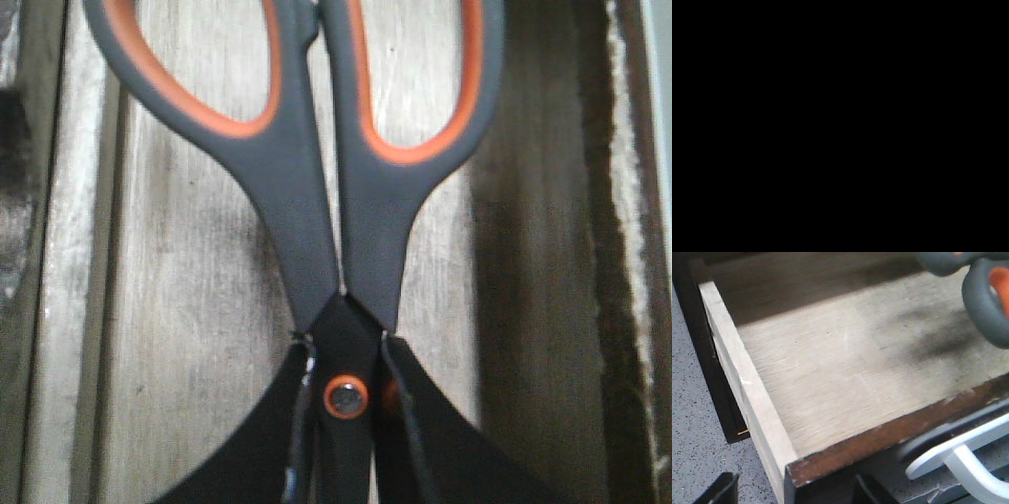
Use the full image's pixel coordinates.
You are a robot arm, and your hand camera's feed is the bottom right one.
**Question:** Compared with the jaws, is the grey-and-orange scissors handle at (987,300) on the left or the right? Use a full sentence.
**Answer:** The grey-and-orange scissors handle at (987,300) lies to the gripper's right.

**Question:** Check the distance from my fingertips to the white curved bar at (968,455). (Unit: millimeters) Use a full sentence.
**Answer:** Distance from the claw tips to the white curved bar at (968,455) is estimated at 85 mm.

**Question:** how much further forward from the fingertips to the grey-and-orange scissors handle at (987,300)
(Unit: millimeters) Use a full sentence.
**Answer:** The fingertips would come level with the grey-and-orange scissors handle at (987,300) after a forward move of 74 mm.

